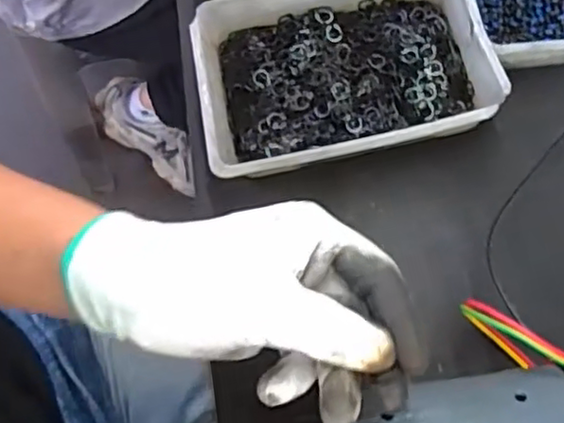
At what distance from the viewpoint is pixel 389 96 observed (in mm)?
446

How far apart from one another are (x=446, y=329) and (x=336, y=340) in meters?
0.15

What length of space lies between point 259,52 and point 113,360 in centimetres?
28.4

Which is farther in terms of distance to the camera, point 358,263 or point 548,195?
point 548,195

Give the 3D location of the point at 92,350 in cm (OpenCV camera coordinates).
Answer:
(-15.2, 10.8, 55.9)

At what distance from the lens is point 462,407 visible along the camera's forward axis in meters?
0.35

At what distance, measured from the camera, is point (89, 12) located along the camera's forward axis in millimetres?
713

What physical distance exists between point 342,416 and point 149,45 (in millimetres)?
596

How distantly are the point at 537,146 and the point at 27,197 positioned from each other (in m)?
0.33

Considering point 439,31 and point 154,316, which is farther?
point 439,31

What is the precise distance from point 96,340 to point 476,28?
392mm

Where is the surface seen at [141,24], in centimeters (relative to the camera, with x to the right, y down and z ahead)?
(-16.6, -22.5, 74.1)

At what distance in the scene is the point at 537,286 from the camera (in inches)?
16.08

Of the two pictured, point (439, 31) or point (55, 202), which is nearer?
point (55, 202)

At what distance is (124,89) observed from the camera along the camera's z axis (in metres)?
1.00

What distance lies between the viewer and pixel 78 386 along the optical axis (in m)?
0.55

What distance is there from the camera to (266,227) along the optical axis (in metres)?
0.32

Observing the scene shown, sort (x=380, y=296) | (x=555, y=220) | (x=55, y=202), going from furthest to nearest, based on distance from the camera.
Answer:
1. (x=555, y=220)
2. (x=55, y=202)
3. (x=380, y=296)

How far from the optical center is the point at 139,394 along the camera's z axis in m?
0.57

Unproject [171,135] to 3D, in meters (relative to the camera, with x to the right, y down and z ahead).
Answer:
(-0.172, -0.124, 1.011)

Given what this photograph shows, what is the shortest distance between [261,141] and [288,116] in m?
0.03

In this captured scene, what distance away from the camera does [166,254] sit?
1.033 feet

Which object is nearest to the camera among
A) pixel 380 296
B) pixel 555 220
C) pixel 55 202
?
pixel 380 296
